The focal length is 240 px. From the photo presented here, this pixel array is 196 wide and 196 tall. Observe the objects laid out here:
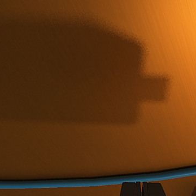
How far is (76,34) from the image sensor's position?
12.9 centimetres

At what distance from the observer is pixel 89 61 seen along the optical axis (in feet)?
0.45

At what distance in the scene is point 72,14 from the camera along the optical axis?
0.12m

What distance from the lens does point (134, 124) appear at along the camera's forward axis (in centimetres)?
15.7

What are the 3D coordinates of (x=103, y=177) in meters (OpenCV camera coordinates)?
(0.005, 0.062, 0.186)

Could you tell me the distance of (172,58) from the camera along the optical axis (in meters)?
0.13

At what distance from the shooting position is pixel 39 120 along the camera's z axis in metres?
0.16

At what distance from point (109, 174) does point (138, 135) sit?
4.5 centimetres

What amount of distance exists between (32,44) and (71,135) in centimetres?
6.5

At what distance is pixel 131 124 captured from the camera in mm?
157

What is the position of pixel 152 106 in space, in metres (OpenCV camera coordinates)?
(0.034, 0.005, 0.148)

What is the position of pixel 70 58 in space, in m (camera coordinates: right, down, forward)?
(-0.016, -0.022, 0.137)

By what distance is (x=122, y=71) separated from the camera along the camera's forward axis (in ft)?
0.45

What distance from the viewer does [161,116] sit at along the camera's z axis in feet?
0.50

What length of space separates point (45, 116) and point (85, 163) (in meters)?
0.05
